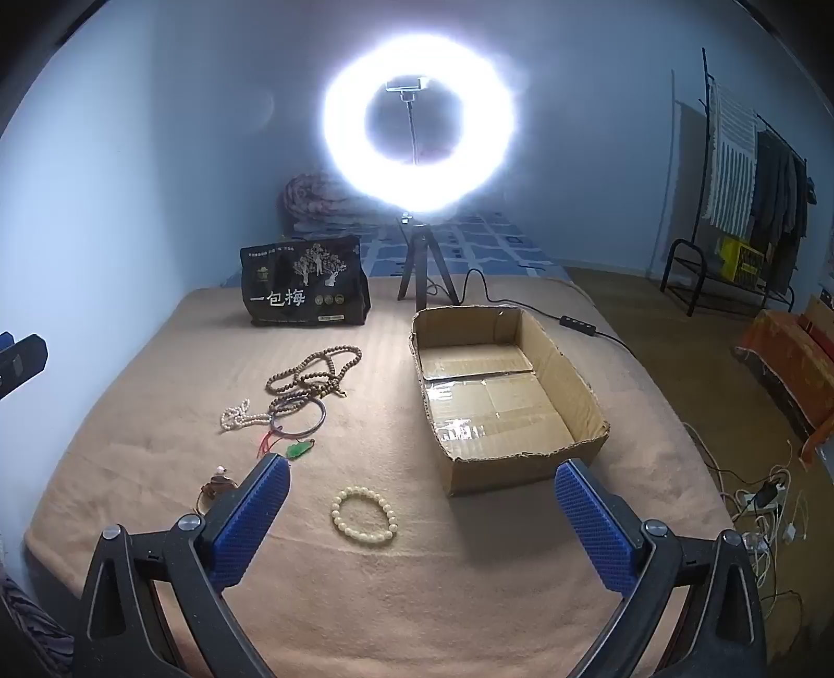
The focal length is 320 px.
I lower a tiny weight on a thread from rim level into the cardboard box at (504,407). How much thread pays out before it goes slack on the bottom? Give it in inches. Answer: 2.3 in.
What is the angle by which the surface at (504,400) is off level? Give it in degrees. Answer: 1°.
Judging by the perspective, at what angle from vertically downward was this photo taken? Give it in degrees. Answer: 58°.
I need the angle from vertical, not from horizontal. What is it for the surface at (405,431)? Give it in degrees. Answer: 90°.
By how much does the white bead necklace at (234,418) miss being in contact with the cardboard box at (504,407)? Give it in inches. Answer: 7.8 in.
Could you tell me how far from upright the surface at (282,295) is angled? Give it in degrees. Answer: 19°.
